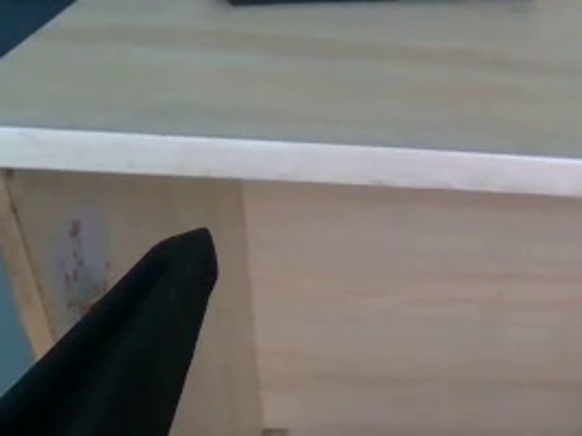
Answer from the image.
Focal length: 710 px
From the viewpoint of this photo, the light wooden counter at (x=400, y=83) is 36 cm away.
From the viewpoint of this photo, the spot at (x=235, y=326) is 88 cm away.
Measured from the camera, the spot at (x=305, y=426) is 110 cm away.
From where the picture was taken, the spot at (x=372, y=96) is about 34 cm away.
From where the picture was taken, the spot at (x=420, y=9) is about 47 cm away.
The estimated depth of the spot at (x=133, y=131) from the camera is 31 cm.
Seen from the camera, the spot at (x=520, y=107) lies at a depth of 33 cm.
